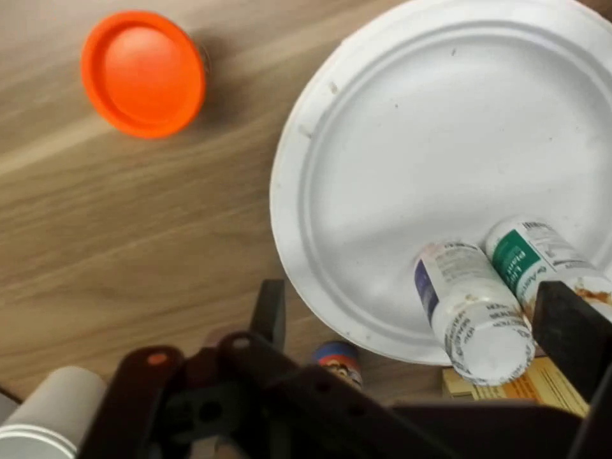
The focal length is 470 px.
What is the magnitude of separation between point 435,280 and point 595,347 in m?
0.136

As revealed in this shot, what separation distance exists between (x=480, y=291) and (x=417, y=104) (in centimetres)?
10.4

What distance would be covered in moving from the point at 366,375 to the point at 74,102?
0.252 metres

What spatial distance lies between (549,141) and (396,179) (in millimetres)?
87

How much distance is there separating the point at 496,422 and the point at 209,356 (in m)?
0.067

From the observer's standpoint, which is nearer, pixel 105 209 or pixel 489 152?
pixel 489 152

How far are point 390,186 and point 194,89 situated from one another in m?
0.124

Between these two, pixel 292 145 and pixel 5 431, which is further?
pixel 5 431

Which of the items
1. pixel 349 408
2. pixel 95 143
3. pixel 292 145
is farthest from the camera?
pixel 95 143

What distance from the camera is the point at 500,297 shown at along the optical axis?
0.749 feet

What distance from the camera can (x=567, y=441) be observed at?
84mm

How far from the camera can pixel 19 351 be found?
1.080 feet

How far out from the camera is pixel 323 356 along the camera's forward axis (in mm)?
307

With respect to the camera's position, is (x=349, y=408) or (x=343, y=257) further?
(x=343, y=257)

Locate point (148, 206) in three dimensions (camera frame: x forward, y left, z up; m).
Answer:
(0.283, 0.093, 0.014)

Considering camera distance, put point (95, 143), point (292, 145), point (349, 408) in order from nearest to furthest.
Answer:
point (349, 408)
point (292, 145)
point (95, 143)

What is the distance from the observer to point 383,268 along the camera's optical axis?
0.962 ft

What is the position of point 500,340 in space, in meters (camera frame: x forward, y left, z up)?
(0.214, -0.090, -0.052)

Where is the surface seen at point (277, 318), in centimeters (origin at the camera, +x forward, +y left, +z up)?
(13.0, 0.8, -2.5)

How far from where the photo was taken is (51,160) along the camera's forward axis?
0.273m

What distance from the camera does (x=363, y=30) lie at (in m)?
0.223

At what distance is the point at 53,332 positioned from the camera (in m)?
0.322

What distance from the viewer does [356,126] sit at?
0.257m
